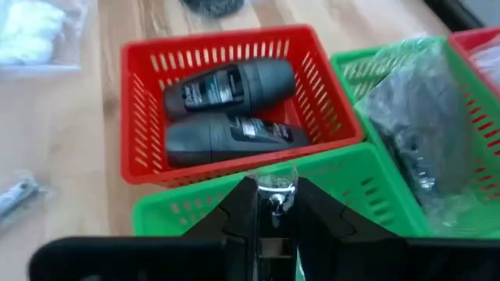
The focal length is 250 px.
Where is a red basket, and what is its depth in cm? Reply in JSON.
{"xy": [160, 61], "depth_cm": 20.4}
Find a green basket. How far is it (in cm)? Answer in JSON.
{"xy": [478, 223], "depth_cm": 16.6}
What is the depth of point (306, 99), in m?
0.22
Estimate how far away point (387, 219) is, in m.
0.16
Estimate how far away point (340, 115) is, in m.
0.18
